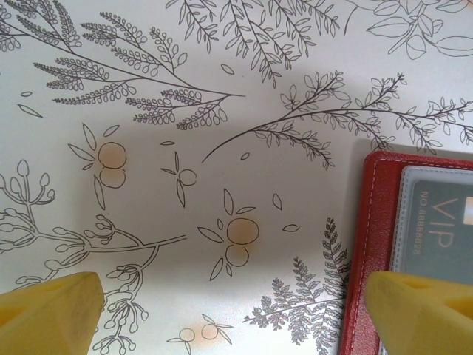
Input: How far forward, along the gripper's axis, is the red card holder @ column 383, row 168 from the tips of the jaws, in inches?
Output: 1.3 in in the pointing direction.
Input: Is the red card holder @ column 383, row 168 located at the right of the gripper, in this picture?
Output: yes
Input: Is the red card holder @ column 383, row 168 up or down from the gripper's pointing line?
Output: You'd move up.
